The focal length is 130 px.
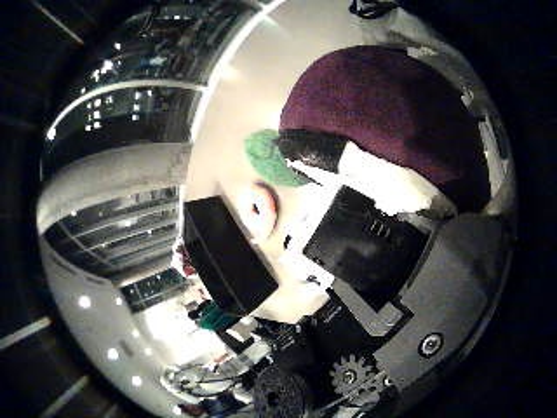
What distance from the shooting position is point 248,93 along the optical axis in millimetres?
295

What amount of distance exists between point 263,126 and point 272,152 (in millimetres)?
155

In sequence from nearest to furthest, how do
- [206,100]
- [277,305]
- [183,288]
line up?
[277,305] → [206,100] → [183,288]

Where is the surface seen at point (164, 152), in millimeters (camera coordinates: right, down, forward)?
(-1305, -630, 1174)

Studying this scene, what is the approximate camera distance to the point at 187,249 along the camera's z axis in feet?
1.974

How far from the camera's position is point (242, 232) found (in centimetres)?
44.1

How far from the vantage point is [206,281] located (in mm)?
560

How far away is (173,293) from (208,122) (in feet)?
23.664

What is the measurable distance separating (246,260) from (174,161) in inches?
61.62

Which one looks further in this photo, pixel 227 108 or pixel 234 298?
pixel 234 298

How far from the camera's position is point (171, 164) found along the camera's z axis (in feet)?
4.066

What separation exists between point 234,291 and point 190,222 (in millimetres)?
354

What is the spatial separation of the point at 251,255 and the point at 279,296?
0.181m

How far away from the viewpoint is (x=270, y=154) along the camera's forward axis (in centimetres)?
19.0

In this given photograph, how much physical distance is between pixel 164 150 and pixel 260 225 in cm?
168.5

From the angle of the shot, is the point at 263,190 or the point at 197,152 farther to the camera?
the point at 197,152

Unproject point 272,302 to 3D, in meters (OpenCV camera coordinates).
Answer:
(-0.013, 0.372, 0.439)

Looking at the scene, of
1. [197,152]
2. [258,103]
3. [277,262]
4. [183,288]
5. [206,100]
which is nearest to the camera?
[258,103]

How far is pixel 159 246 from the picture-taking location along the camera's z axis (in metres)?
4.121

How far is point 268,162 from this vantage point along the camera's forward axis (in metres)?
0.194

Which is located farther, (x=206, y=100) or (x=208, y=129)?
(x=206, y=100)

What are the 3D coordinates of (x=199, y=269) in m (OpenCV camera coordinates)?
(-0.395, 0.325, 0.579)

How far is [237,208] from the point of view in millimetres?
428
